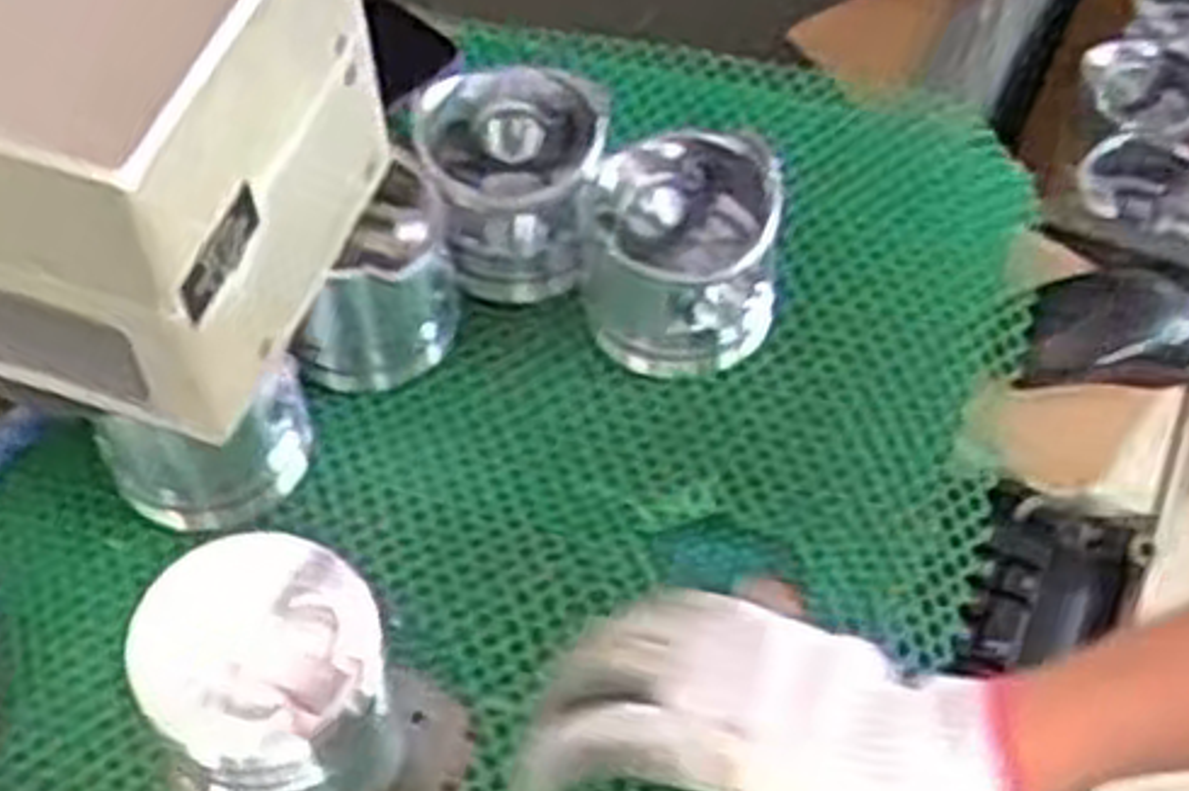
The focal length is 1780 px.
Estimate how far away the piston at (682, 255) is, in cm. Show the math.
Edges: (682, 129), (682, 379)
True span ~ 11.7 cm
Span in pixels = 379 - 129 = 250 px
Distance = focal length * true span / span in pixels = 1780 * 11.7 / 250 = 83.3 cm
